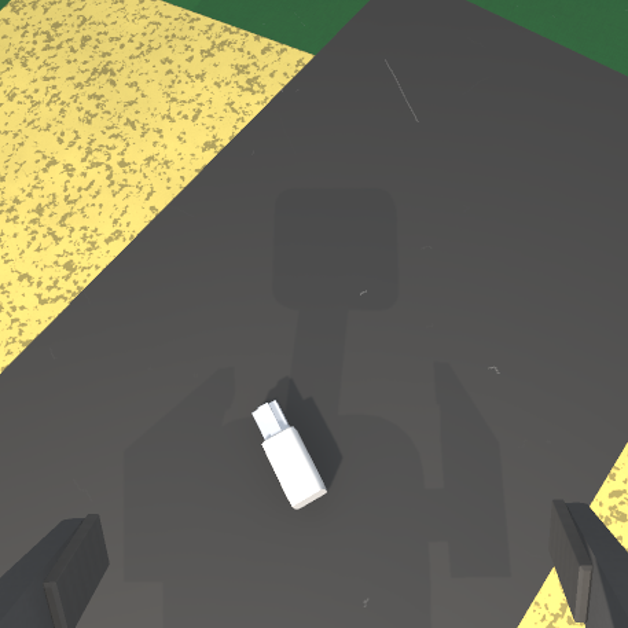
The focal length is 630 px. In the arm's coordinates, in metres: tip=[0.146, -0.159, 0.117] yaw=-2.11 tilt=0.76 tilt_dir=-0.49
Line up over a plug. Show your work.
Plug: at (289, 456)
Spot straight below the gripper: (386, 559)
Gap right in the image ≈ -0.039 m
Gap up in the image ≈ 0.042 m
Image right, in the arm's axes = (cos(yaw), sin(yaw)) = (cos(-2.11), sin(-2.11)) = (-0.513, -0.858)
Image up, in the arm's axes = (-sin(yaw), cos(yaw)) = (0.858, -0.513)
Move = gap right * image right + gap up * image up = -0.039 * (-0.513, -0.858) + 0.042 * (0.858, -0.513) = (0.056, 0.012) m
Target = tip + move = (0.146, -0.159) + (0.056, 0.012) = (0.202, -0.147) m
Length of the move = sqrt(0.056^2 + 0.012^2) = 0.057 m
Already lined up (within 0.02 m)? 0.057 >= 0.02, so no
